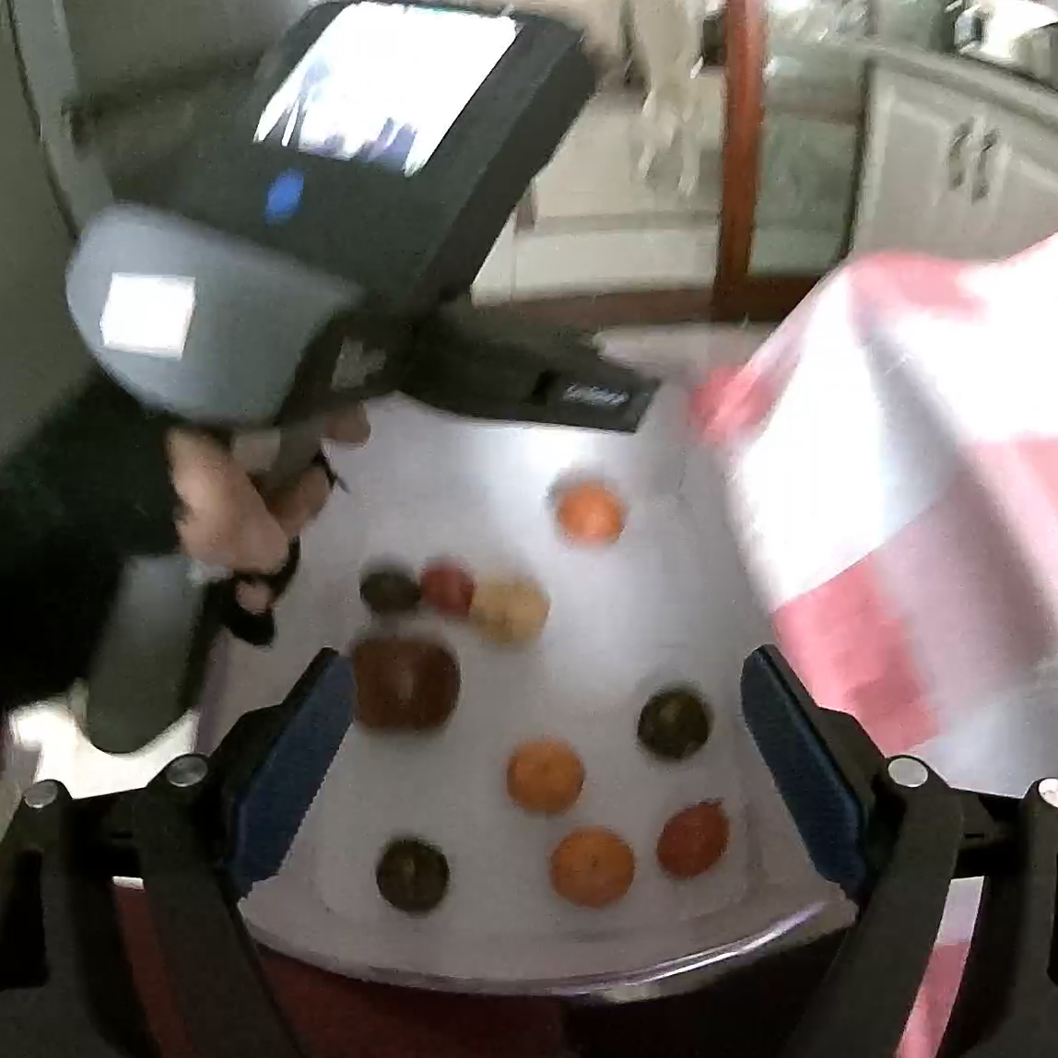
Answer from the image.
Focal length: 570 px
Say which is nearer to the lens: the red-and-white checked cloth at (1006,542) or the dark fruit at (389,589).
the red-and-white checked cloth

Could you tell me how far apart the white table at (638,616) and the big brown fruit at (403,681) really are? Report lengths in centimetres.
around 16.0 cm

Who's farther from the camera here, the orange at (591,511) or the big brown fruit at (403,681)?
the orange

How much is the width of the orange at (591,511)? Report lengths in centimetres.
around 5.2 cm

